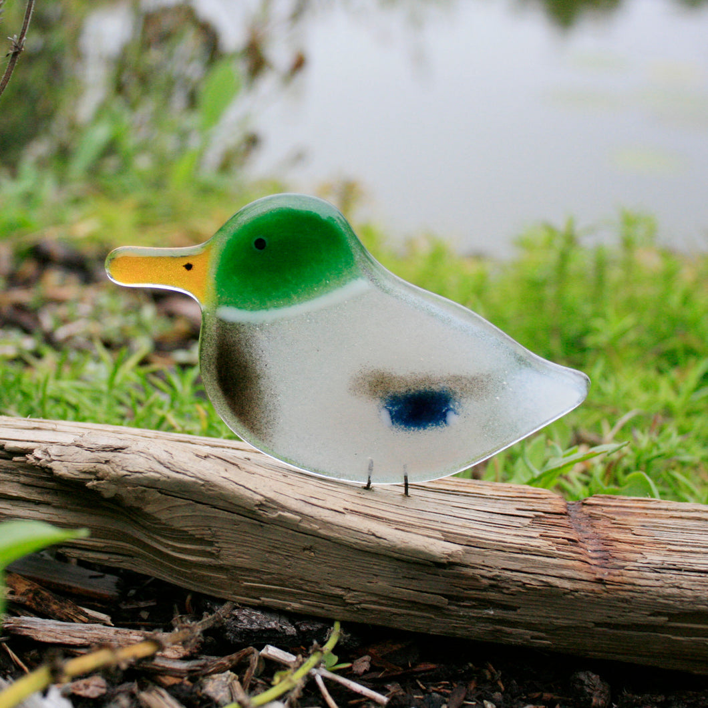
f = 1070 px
Estimate depth: the green leaf at (569, 463). (in cm)
43.3 cm

How far does the glass duck ornament extend at its longest (cm)?
16.8 cm

What distance separates the glass duck ornament at (346, 350) from the green leaf at (569, 463) (cm)?
10.6 cm

